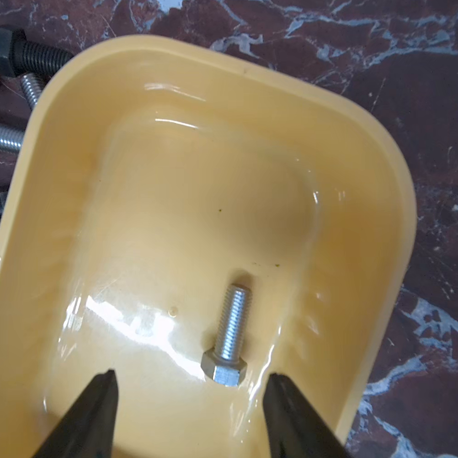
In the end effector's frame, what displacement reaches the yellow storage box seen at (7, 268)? 8 cm left, 1 cm up and 5 cm forward from the fingertips.
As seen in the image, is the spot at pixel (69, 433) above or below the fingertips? The spot at pixel (69, 433) appears below the fingertips in the image.
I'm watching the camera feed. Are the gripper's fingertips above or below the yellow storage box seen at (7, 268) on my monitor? The gripper's fingertips appear below the yellow storage box seen at (7, 268) in the image.
